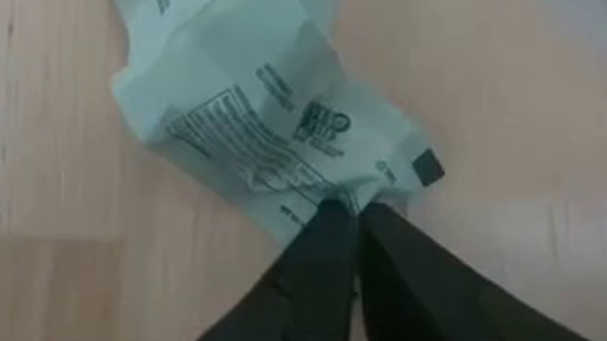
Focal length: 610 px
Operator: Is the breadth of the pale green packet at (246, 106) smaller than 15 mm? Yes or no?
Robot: No
